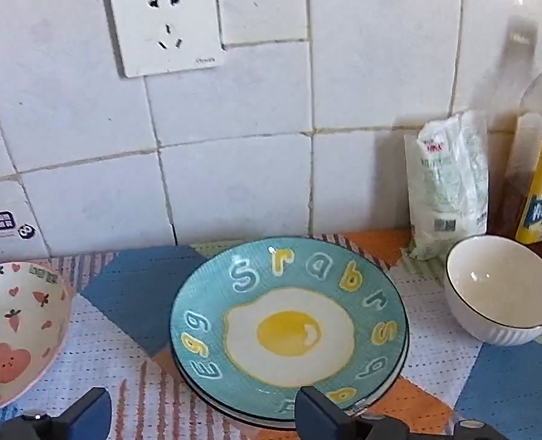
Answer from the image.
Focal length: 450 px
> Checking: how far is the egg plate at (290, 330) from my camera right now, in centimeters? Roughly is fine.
The depth of the egg plate at (290, 330) is 37 cm.
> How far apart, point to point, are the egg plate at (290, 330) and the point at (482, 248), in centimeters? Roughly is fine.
Measured point to point, the egg plate at (290, 330) and the point at (482, 248) are 20 cm apart.
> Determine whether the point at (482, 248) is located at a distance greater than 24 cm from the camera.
yes
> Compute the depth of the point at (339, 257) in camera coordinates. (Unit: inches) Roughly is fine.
The point at (339, 257) has a depth from the camera of 16 in.
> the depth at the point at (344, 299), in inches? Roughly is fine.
The camera is separated from the point at (344, 299) by 15 in.
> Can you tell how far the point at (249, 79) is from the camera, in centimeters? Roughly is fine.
From the lens, the point at (249, 79) is about 39 cm away.
